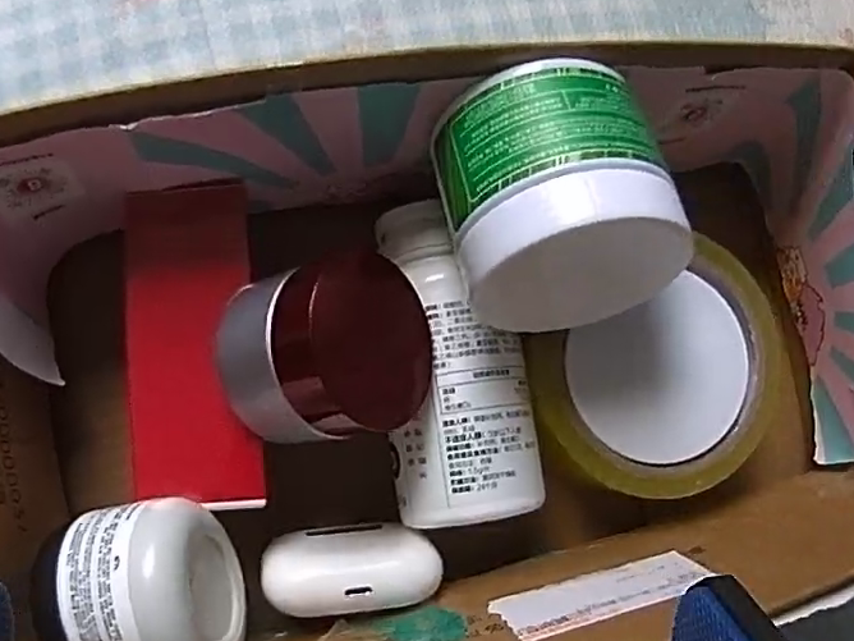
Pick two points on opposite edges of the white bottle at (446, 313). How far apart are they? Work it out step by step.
Physical size ≈ 10.7 cm
Opposite edges: (432, 200), (474, 522)
Size in pixels = √((474 - 432)² + (522 - 200)²) = 325 px
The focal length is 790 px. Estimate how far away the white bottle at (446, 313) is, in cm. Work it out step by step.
Distance from the camera = focal length × physical size / size in pixels = 790 × 10.7 / 325 = 26.0 cm
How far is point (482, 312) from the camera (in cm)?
23.0
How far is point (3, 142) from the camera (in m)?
0.205
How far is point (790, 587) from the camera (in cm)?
19.1
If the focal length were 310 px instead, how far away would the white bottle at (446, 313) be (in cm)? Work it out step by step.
Distance from the camera = focal length × physical size / size in pixels = 310 × 10.7 / 325 = 10.2 cm
